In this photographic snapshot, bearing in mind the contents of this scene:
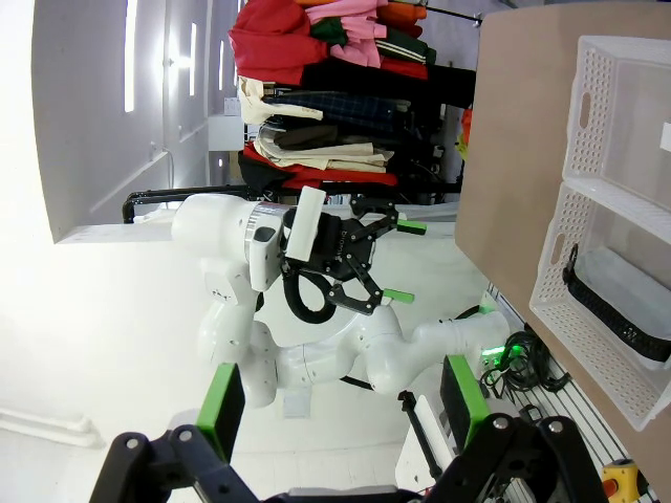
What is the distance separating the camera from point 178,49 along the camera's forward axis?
3.881m

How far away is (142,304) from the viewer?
6.204 ft

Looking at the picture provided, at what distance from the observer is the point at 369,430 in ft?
8.768

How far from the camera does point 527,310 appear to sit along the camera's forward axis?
67.0 centimetres

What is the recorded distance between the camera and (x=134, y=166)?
2.978 m

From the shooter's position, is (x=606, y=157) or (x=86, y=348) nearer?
(x=606, y=157)

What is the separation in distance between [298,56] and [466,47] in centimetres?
151.7

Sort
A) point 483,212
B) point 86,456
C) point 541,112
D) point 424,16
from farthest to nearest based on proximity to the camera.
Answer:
point 86,456, point 424,16, point 483,212, point 541,112

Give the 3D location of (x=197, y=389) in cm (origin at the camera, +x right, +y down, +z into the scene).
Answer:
(-88.5, 82.8, 219.6)

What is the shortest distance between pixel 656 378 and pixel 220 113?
6759mm

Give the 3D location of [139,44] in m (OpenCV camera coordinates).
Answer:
(-1.774, -1.912, 2.707)

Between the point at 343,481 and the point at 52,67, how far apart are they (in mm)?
3329

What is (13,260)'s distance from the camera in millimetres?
1666

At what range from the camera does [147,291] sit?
186.2cm

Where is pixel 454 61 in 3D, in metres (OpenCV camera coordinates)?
(0.883, -1.493, 2.535)

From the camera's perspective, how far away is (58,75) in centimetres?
152.6

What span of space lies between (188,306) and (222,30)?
5403 mm

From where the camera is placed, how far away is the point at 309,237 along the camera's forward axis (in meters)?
0.383

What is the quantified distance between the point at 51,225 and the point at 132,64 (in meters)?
1.742

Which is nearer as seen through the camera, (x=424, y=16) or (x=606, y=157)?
(x=606, y=157)

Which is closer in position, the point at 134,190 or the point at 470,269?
the point at 470,269

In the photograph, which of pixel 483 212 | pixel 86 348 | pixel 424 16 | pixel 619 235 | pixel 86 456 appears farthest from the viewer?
pixel 86 456

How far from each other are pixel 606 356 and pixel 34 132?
228.3 cm
